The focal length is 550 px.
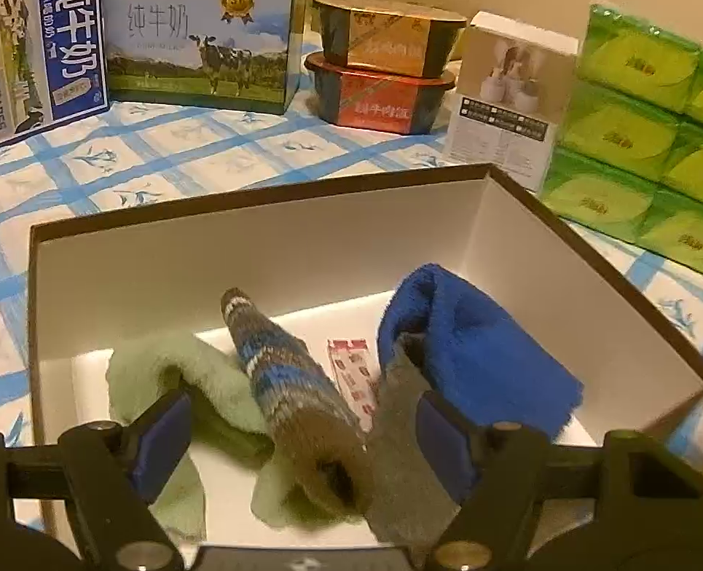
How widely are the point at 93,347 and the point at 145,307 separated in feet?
0.166

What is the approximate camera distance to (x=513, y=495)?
76mm

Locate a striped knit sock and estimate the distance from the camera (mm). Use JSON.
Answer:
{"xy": [297, 390], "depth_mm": 273}

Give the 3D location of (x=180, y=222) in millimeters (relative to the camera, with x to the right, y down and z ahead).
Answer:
(-106, -39, 326)

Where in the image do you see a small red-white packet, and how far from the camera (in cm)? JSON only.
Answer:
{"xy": [352, 375], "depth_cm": 38.7}

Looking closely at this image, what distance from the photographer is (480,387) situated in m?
0.330

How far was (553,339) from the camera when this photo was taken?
39.3cm

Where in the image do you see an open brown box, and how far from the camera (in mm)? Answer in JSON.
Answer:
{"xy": [262, 192], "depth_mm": 343}

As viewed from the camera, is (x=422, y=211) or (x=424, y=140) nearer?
(x=422, y=211)

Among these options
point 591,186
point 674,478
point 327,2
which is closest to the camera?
point 674,478

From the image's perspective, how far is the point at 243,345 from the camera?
30.5 cm

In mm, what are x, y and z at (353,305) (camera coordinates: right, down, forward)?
(2, 16, 442)

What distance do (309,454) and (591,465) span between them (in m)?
0.185

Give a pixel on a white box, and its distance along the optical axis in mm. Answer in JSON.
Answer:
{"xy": [508, 100], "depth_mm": 603}

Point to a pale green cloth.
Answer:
[173, 384]

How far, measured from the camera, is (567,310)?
0.376m

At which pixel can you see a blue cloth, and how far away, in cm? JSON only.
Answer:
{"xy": [479, 346], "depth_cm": 33.7}

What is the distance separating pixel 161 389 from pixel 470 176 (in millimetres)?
282

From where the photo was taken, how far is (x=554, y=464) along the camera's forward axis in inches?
3.39

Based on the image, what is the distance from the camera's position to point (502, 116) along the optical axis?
2.026 ft

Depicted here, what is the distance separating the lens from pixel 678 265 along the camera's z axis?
56.2 centimetres

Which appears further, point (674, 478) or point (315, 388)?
point (315, 388)

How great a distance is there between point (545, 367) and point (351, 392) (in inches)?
5.27
